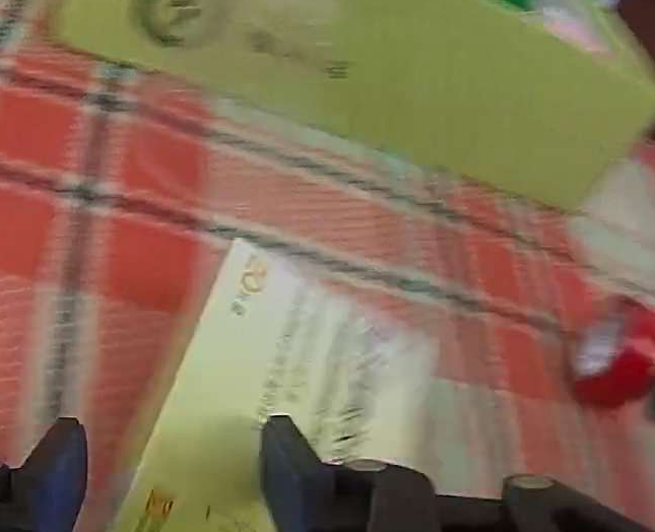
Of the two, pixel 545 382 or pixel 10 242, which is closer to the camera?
pixel 10 242

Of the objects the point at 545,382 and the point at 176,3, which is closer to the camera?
the point at 176,3

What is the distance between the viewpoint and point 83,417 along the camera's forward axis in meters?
0.197

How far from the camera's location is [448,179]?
0.363 metres

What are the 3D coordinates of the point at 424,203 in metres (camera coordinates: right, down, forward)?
(0.044, -0.028, 0.339)

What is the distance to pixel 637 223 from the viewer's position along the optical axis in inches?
17.62

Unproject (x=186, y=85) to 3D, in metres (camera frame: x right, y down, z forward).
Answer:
(-0.058, -0.076, 0.308)

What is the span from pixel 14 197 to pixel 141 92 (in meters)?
0.082

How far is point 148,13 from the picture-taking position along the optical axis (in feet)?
0.920

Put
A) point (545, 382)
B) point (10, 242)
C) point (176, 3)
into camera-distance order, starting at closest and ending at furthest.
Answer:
point (10, 242)
point (176, 3)
point (545, 382)

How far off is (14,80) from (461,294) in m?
0.198

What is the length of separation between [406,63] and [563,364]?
0.146m

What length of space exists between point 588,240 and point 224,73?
220 mm

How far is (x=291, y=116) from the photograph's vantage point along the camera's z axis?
0.330 meters

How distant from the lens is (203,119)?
300mm

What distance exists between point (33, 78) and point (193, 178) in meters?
0.074

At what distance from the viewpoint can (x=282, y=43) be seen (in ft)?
0.977

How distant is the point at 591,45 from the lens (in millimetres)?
381

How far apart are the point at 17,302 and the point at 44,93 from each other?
0.096 meters

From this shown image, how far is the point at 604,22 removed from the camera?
0.390m

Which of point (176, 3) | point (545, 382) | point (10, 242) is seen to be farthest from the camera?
point (545, 382)

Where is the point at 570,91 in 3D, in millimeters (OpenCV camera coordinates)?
(114, -78, 330)
